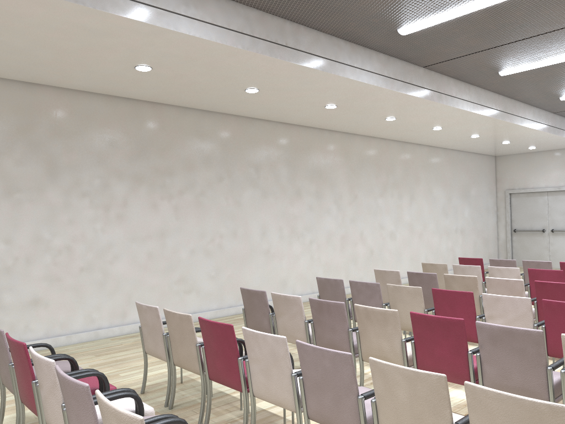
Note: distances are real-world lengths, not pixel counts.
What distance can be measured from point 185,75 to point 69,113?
1.82 m

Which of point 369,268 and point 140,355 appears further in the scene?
point 369,268

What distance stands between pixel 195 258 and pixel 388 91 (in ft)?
13.2

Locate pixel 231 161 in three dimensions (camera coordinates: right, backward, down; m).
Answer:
(-0.90, -8.62, -0.90)

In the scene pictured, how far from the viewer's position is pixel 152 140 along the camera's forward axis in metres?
7.61

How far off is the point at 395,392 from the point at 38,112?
5.98 meters

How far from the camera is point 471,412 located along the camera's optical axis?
86.4 inches

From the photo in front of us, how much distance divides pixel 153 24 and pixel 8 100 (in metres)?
2.84

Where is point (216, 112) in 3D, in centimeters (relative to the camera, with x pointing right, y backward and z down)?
(-114, -843, -171)

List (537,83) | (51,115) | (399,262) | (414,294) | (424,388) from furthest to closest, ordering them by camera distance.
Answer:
1. (399,262)
2. (537,83)
3. (51,115)
4. (414,294)
5. (424,388)

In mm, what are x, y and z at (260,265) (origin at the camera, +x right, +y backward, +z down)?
(-411, -8993, 970)

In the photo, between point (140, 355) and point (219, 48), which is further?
point (140, 355)

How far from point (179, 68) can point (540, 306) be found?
5031 millimetres

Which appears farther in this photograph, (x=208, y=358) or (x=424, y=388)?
(x=208, y=358)

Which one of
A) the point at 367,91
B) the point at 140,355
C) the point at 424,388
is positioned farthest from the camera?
the point at 367,91

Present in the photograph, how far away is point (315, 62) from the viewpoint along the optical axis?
6.11 metres

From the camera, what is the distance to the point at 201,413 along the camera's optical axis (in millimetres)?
3930

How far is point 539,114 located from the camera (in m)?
11.0

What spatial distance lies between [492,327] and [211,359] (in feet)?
6.76

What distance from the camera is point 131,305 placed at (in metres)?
7.30

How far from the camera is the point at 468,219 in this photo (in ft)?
47.0

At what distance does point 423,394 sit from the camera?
93.4 inches

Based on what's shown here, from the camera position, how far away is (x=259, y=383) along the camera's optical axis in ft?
11.1
